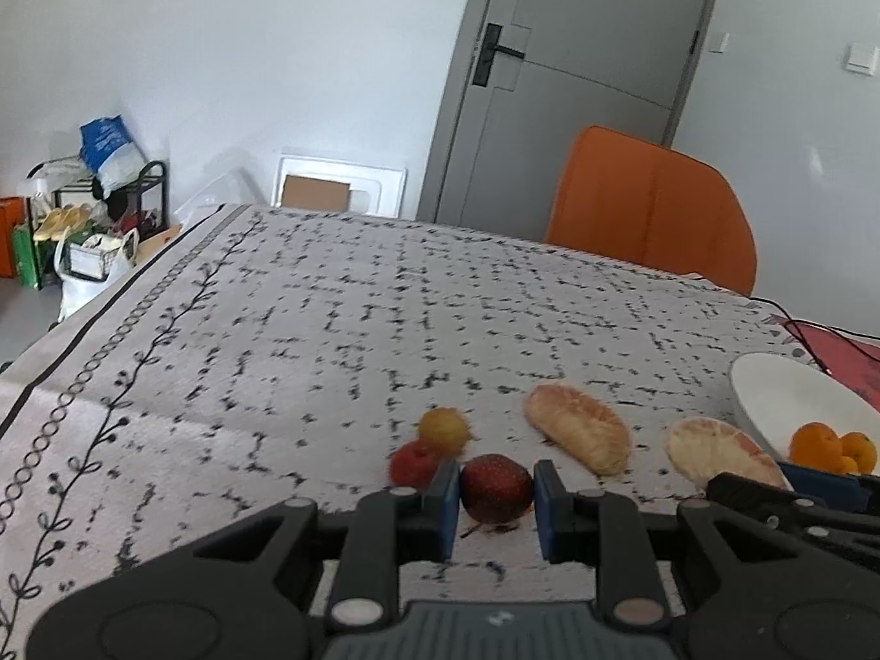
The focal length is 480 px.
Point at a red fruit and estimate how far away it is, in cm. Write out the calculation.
Pixel: (495, 484)
Opposite edges: (497, 454), (497, 523)
Size in pixels = 523 - 454 = 69 px
True size ≈ 2.1 cm
Depth = focal length · true size / size in pixels = 480 · 2.1 / 69 = 14.6 cm
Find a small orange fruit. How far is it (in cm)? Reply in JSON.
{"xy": [857, 446], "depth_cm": 28.6}
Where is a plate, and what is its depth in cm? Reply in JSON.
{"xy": [778, 393], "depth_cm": 35.3}
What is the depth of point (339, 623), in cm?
5.6
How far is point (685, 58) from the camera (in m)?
1.49
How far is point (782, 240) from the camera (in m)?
1.12
